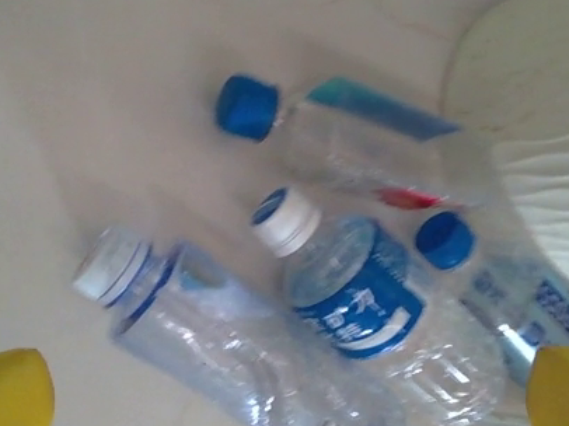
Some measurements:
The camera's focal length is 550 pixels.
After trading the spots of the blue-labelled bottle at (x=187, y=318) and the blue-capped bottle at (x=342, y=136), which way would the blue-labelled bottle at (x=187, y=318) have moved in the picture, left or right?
Right.
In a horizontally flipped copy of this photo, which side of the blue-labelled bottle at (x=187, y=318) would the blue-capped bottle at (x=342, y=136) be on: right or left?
Left.
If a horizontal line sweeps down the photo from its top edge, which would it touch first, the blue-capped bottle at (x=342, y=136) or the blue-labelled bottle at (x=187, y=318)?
The blue-capped bottle.
